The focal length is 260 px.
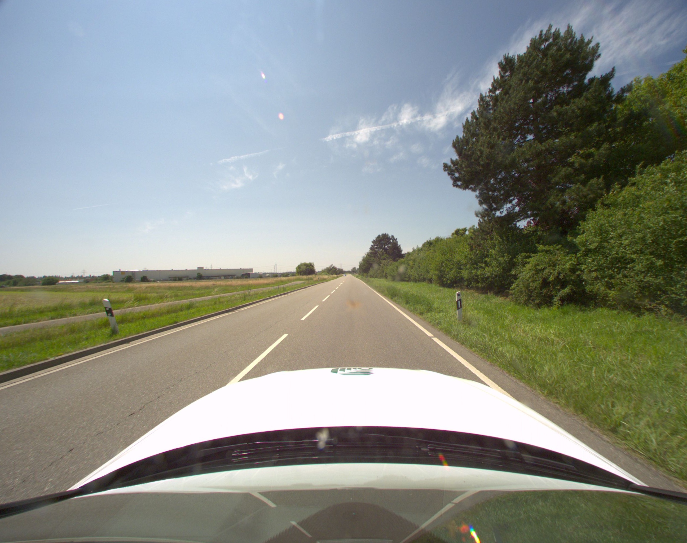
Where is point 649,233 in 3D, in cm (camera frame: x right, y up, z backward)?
(691, 81, -589)

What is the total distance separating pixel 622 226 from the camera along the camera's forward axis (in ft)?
20.4

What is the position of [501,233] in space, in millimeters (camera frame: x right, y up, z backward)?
(8269, 1964, -13876)

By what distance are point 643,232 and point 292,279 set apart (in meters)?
66.8

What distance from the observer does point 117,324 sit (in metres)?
8.51

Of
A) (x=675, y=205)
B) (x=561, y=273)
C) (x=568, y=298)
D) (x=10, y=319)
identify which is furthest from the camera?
(x=10, y=319)

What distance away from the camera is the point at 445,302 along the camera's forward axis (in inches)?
452

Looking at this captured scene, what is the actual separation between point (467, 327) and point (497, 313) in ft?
9.09

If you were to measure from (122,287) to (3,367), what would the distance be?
5744 cm

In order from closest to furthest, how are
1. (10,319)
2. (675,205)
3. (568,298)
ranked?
(675,205), (568,298), (10,319)

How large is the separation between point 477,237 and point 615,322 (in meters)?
8.80

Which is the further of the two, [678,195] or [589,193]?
[589,193]

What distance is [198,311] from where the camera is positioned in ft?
37.8

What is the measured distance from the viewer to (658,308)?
623 centimetres

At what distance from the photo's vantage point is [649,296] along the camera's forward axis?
21.7 feet

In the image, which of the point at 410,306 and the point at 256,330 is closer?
the point at 256,330

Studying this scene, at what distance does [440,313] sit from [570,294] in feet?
15.4

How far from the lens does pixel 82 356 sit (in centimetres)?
551

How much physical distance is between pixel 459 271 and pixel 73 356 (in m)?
17.1

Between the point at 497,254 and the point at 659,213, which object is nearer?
the point at 659,213

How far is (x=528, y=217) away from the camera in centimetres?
1154

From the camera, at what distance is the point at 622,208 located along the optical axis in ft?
24.5

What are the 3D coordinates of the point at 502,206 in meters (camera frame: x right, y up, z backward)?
(8.49, 3.46, -14.13)
